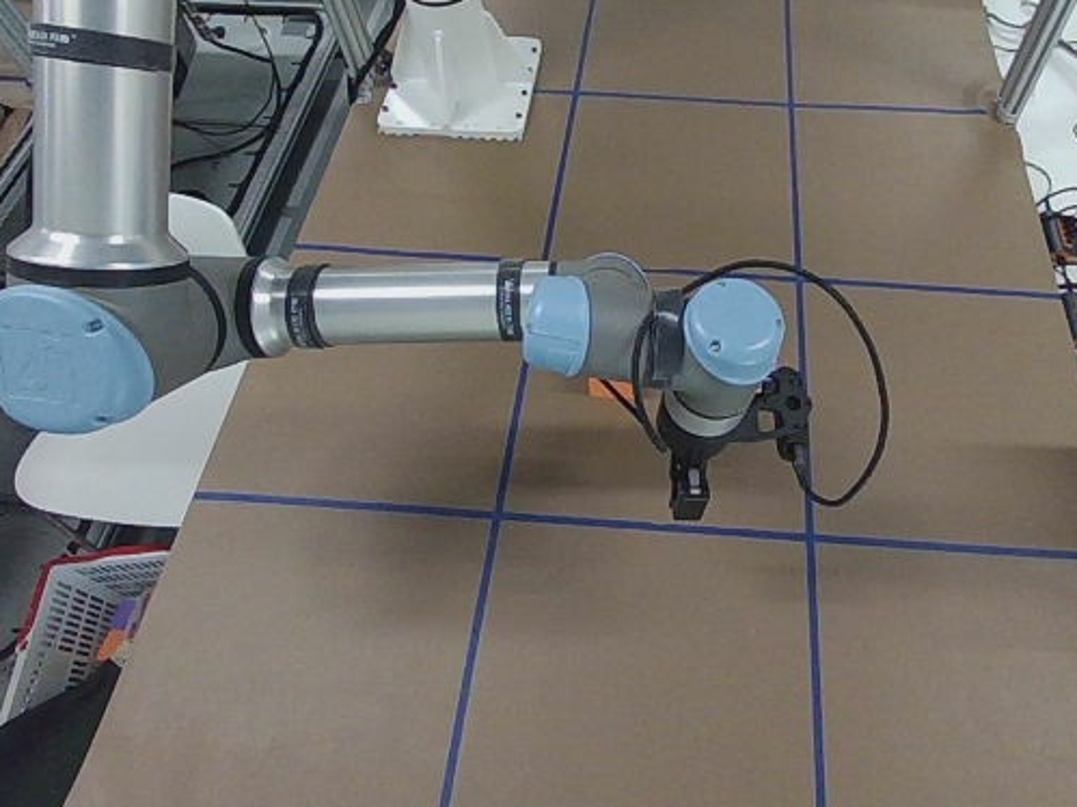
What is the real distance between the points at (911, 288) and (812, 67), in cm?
52.3
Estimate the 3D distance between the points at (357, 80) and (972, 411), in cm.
116.8
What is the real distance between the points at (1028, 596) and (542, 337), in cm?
73.6
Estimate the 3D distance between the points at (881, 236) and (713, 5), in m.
0.65
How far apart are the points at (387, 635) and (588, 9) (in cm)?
121.3
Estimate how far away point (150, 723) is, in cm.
88.5
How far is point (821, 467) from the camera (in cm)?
105.4
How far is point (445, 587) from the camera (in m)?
0.97
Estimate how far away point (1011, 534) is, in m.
1.01
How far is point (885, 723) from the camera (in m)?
0.89
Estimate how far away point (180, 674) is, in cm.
91.4
